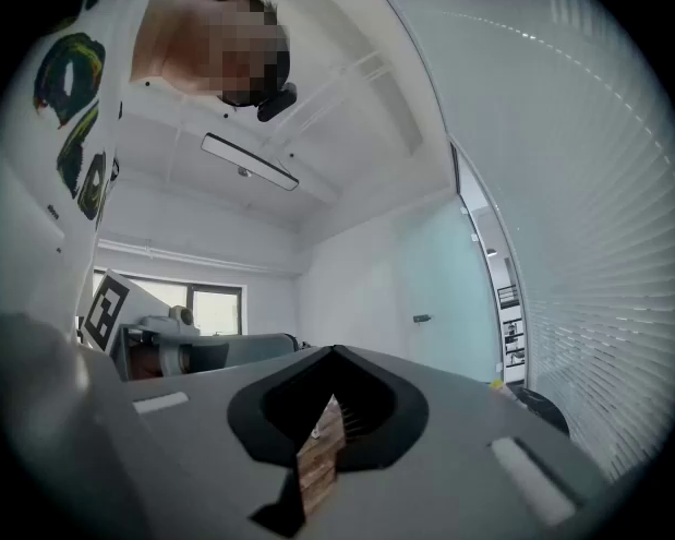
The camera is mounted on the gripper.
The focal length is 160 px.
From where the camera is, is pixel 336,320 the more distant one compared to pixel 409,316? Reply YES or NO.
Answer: YES
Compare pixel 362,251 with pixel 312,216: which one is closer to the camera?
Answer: pixel 362,251
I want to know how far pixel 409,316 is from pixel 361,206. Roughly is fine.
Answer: 1.8 m
